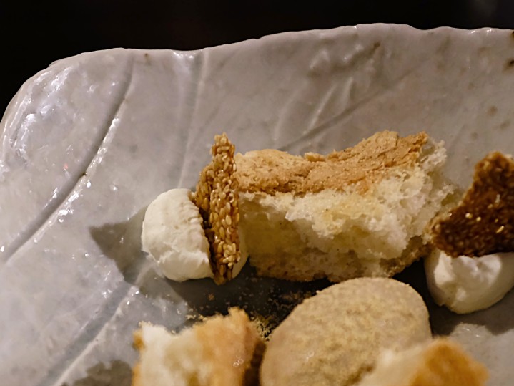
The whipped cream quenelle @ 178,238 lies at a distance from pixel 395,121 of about 0.07 m.
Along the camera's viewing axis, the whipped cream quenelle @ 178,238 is 0.19 m out.
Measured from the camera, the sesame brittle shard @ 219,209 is 0.19 m away.
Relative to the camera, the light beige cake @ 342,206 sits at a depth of 0.19 m.
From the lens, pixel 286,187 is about 0.19 m away.
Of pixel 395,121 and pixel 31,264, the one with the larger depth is pixel 395,121.
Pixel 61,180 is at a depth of 0.20 m.
